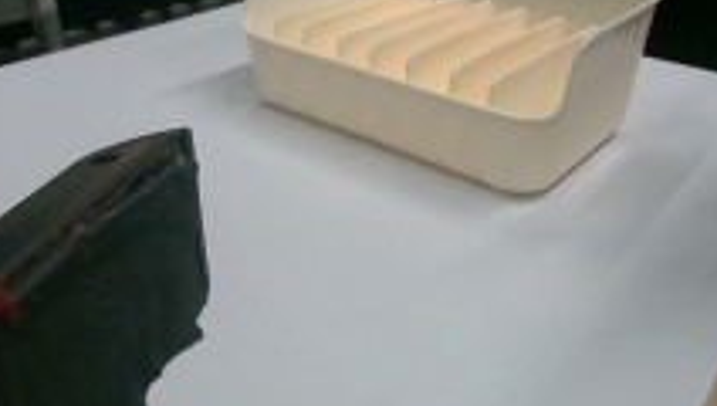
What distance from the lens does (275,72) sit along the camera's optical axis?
45.6 cm

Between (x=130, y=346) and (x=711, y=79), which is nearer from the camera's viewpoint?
(x=130, y=346)

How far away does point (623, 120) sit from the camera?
43.5 centimetres

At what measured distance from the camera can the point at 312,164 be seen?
1.371 ft

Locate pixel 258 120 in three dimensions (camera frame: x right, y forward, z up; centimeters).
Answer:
(-6.0, 46.7, 5.2)

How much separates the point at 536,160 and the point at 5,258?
322mm

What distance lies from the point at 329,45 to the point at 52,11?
1571mm

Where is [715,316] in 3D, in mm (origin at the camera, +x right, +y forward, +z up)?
(152, 298, -49)

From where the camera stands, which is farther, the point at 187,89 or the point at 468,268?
the point at 187,89

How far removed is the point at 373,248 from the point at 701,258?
0.511 feet

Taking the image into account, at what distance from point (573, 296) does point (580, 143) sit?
107 mm

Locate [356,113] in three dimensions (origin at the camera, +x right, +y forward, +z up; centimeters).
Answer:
(0.0, 42.5, 5.2)

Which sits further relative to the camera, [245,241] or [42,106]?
[42,106]

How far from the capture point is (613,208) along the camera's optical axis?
37.3 centimetres

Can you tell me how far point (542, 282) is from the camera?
1.056 feet

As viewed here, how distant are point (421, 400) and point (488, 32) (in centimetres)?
24.6

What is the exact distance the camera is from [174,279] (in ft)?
0.293

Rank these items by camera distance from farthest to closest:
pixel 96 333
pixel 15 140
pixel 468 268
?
pixel 15 140, pixel 468 268, pixel 96 333

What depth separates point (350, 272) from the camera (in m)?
0.333

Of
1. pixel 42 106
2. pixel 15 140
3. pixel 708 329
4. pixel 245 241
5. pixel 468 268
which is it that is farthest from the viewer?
pixel 42 106

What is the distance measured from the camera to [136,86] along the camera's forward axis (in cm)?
51.2

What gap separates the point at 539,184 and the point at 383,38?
0.130 m

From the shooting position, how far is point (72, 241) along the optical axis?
0.073m
